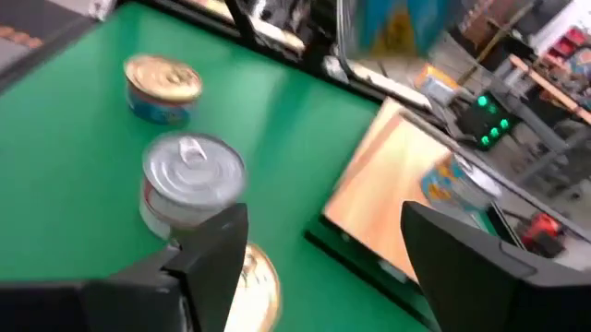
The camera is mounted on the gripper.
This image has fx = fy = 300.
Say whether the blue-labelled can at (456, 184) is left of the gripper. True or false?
False
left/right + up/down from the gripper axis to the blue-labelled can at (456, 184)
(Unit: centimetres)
right 19.6; down 10.2
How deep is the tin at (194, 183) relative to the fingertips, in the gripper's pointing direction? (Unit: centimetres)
13.2
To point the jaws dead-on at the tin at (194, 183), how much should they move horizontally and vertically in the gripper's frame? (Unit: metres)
left 0.094; down 0.046
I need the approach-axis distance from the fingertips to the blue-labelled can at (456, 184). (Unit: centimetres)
25.2
